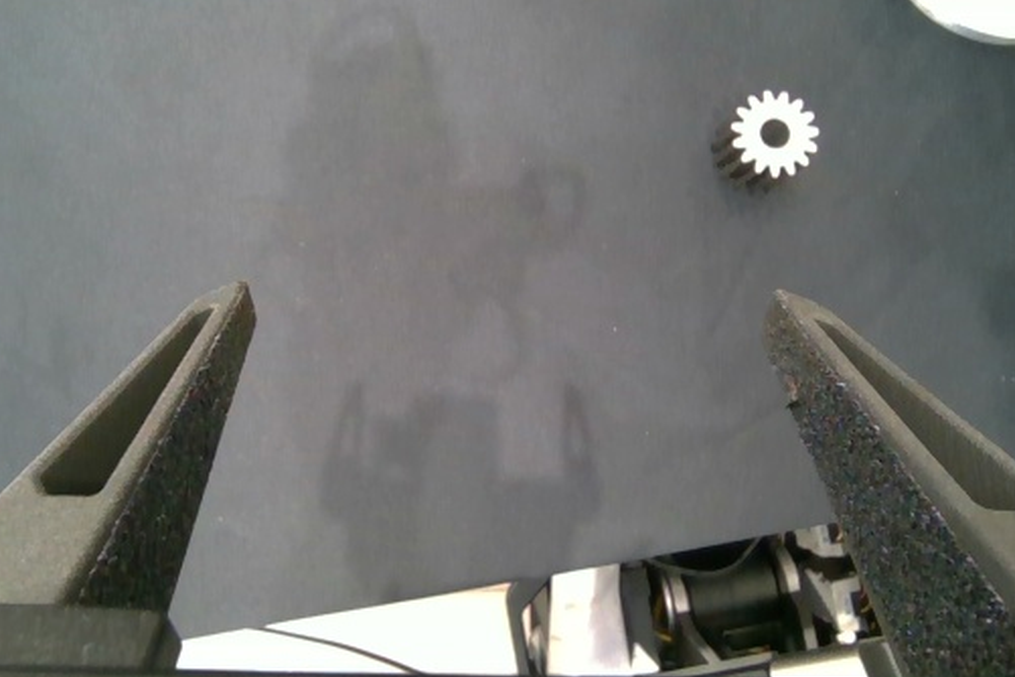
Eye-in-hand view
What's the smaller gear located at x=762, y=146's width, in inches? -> I'd estimate 1.5 in.
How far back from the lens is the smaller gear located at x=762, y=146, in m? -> Estimated at 0.318 m.
